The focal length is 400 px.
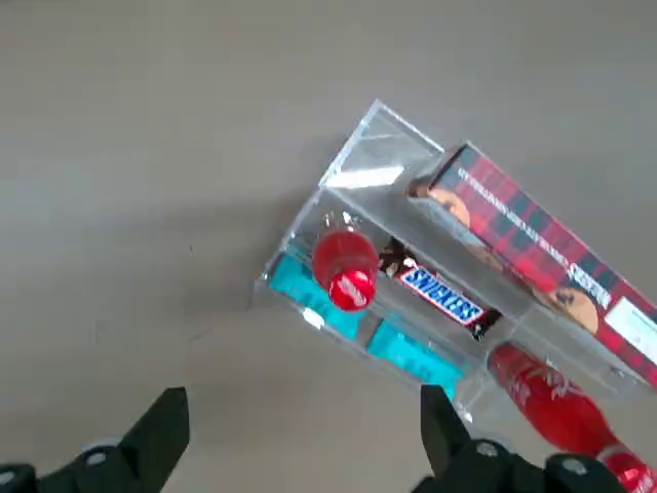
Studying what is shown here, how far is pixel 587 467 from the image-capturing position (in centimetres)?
8.7

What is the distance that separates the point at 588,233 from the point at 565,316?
0.869ft

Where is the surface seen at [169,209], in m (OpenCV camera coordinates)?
(-0.192, -0.047, 0.475)

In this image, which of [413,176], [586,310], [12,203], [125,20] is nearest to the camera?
[586,310]

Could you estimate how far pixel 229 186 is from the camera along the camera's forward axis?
0.471 m

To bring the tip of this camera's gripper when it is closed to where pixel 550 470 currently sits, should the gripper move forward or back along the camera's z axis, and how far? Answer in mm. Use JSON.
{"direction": "back", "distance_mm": 65}

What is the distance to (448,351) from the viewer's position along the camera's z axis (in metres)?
0.486

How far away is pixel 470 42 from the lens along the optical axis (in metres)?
0.447

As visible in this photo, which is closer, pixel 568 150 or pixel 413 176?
pixel 413 176

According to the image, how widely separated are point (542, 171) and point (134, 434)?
496 millimetres

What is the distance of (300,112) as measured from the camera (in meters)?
0.459

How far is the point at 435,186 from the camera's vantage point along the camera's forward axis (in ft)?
0.802

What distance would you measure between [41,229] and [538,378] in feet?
1.851

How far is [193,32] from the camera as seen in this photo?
17.50 inches

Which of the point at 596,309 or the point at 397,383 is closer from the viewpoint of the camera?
the point at 596,309

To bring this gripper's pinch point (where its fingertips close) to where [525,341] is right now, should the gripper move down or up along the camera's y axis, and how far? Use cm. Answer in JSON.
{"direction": "down", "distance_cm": 4.3}

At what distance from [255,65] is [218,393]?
0.406m

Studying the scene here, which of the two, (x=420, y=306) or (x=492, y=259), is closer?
(x=492, y=259)

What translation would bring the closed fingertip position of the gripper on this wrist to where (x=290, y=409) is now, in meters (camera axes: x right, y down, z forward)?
(-0.043, 0.155, 0.361)

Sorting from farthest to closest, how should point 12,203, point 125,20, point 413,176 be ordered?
point 12,203
point 125,20
point 413,176

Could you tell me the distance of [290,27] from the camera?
0.444 m

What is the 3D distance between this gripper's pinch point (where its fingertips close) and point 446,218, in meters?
0.159

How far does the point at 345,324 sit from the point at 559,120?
34.5 cm

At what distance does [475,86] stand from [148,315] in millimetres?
481

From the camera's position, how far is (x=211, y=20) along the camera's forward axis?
17.42 inches

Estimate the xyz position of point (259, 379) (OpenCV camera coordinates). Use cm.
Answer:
(-9.1, 16.9, 51.0)

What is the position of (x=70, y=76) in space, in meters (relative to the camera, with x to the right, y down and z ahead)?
(-0.297, -0.196, 0.451)
